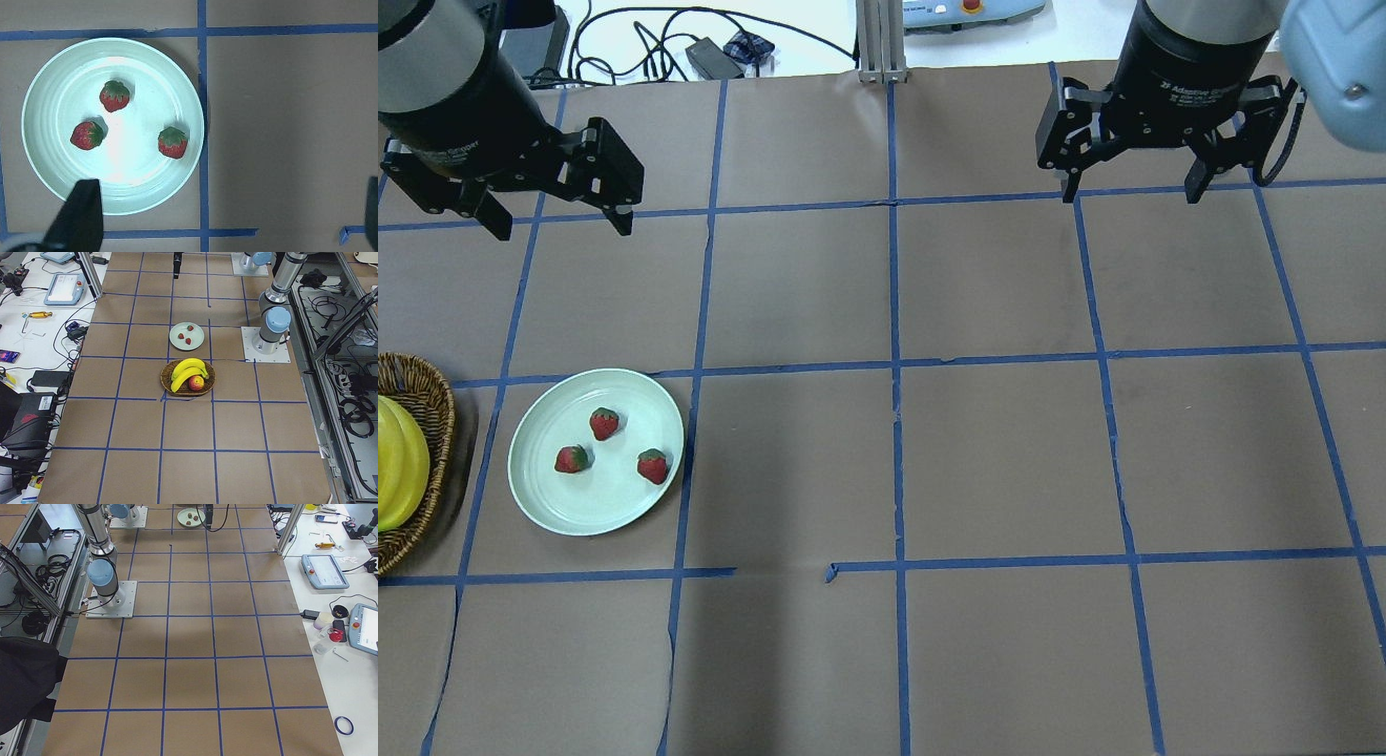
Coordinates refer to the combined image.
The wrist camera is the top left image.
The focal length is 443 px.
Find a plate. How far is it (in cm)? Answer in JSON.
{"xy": [127, 185], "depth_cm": 50.8}
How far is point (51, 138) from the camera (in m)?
0.497
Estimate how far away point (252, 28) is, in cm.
48.7
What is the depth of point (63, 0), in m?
0.482
